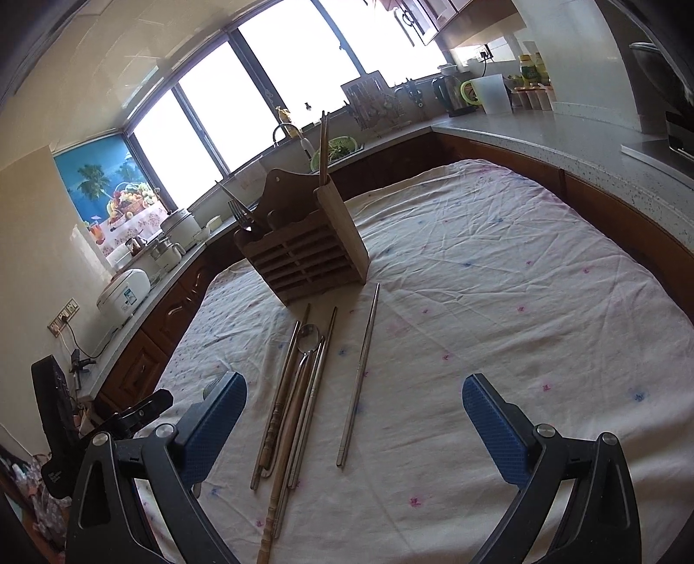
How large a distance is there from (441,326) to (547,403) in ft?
0.400

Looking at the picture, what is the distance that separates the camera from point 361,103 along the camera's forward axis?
4.090 ft

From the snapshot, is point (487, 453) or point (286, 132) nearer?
point (487, 453)

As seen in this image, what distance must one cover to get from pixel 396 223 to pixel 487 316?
278mm

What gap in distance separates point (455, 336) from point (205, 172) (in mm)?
2360

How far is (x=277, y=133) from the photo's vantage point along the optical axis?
158.9 cm

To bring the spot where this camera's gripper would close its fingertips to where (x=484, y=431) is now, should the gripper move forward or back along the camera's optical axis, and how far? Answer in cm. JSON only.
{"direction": "back", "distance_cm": 4.4}

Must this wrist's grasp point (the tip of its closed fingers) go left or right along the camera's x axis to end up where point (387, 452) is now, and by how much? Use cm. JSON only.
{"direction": "right", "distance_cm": 2.4}

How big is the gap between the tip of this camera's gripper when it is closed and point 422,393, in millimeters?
93

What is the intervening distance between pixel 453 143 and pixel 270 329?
0.937 meters

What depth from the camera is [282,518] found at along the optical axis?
0.496ft

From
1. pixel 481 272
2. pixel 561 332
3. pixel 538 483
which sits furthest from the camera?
pixel 481 272

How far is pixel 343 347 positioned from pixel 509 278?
7.32 inches

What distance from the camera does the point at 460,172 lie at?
1.570ft

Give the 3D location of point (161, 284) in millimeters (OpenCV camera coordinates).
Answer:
(-1063, -73, 1207)

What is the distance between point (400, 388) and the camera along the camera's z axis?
0.209 metres

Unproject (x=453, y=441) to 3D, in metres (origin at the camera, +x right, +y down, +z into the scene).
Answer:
(0.068, 0.097, 0.154)

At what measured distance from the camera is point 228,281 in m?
0.664

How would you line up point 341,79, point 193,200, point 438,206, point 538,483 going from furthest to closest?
1. point 193,200
2. point 341,79
3. point 438,206
4. point 538,483

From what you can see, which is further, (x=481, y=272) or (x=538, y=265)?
(x=481, y=272)

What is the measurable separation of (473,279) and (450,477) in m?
0.196

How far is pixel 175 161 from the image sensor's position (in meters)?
1.744

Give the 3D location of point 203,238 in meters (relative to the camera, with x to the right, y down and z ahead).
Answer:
(-0.990, -0.396, 1.550)

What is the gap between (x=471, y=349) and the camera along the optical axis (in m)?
0.202

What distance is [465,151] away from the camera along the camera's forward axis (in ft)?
2.489

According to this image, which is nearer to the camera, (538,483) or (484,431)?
(538,483)

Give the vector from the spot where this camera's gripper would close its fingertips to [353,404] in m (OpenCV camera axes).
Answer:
(0.000, 0.054, 0.086)
